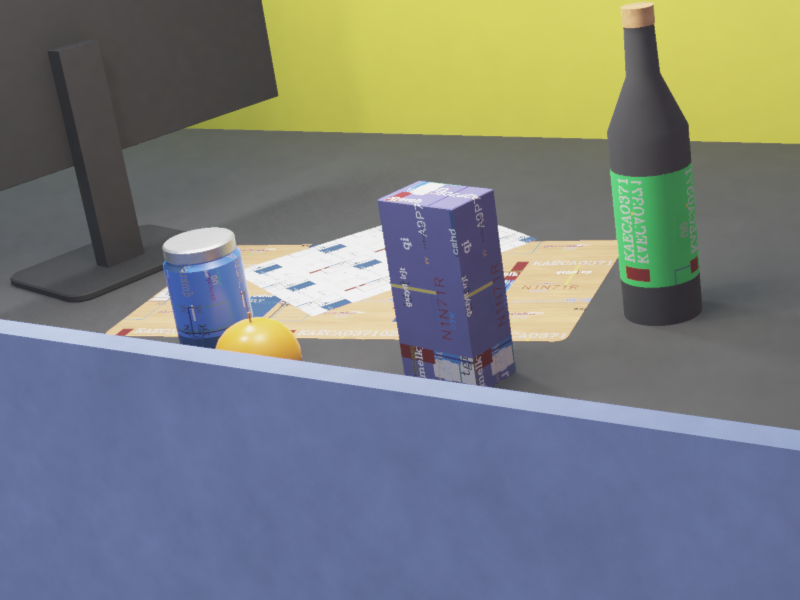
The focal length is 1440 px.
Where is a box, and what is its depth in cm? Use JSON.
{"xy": [448, 283], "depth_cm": 126.5}
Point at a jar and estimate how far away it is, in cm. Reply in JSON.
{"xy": [205, 285], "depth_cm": 136.8}
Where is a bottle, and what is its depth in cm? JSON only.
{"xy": [652, 185], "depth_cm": 133.0}
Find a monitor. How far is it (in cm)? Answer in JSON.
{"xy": [112, 102], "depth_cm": 176.6}
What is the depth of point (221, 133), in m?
2.402
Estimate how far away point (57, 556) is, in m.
1.087
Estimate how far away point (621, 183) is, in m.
1.346
